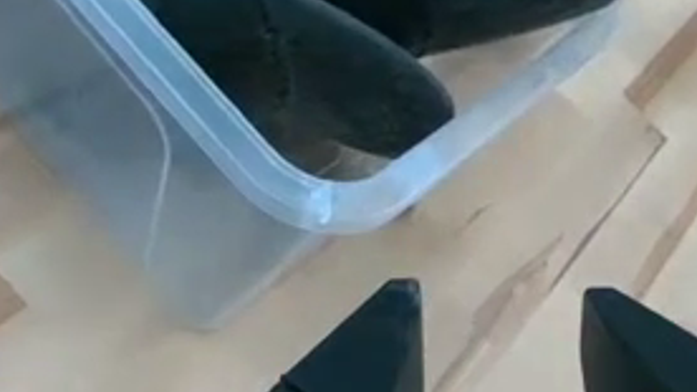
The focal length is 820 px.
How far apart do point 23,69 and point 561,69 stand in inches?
7.94

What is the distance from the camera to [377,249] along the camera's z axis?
39.6cm

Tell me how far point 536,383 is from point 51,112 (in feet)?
0.81

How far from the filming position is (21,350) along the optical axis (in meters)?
0.32

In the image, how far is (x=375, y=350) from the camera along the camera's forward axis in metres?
0.09

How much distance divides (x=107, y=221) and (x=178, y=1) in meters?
0.12

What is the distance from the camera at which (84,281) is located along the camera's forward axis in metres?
0.34

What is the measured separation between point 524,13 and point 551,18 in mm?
13

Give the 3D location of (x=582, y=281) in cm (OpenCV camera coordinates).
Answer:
(12.7, 4.6, 43.3)

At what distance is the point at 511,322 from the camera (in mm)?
404

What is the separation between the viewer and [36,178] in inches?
13.80

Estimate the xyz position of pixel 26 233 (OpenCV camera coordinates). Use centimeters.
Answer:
(-12.6, 1.5, 33.8)

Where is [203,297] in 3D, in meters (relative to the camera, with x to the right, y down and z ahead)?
(-0.055, 0.039, 0.324)

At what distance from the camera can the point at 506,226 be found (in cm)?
43.2

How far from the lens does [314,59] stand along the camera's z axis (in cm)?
29.2

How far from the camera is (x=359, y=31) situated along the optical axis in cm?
29.4

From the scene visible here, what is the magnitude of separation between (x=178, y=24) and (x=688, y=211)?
0.36 m

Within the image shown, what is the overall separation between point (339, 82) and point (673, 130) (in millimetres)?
312

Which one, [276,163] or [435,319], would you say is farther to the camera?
[435,319]

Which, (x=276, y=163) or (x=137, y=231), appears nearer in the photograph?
(x=276, y=163)
